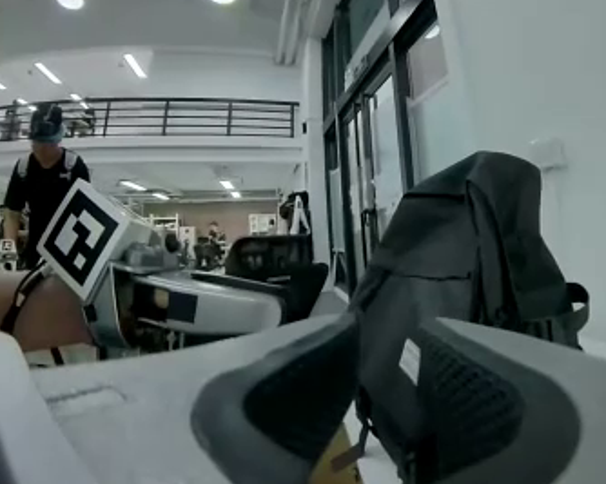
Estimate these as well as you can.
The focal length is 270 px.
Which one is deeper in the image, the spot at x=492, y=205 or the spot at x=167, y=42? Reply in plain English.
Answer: The spot at x=167, y=42, by depth.
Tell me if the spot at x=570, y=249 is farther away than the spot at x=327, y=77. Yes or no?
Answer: No.
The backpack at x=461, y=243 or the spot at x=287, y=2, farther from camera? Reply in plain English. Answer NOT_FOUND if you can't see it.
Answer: The spot at x=287, y=2 is more distant.
